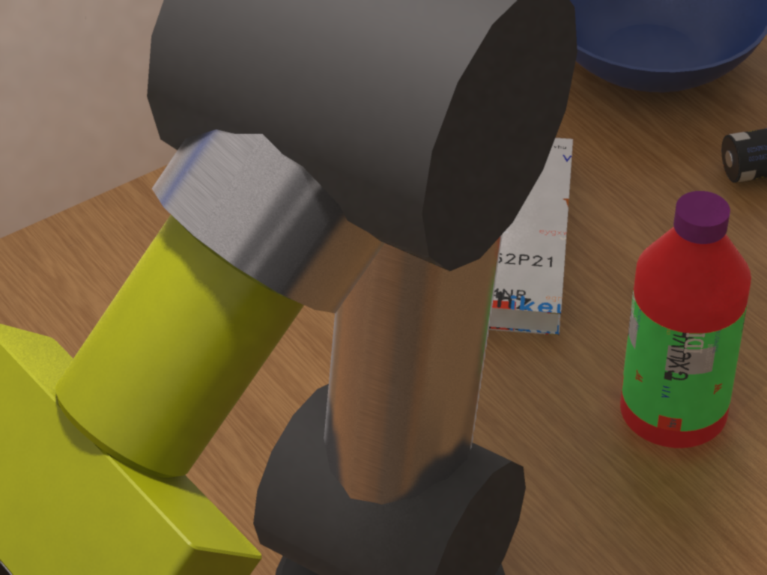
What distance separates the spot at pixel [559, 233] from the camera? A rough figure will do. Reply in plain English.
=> Approximately 1.3 metres.
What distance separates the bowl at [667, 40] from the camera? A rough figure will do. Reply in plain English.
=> Approximately 1.5 metres.
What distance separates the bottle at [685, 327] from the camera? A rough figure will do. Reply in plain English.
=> Approximately 1.2 metres.
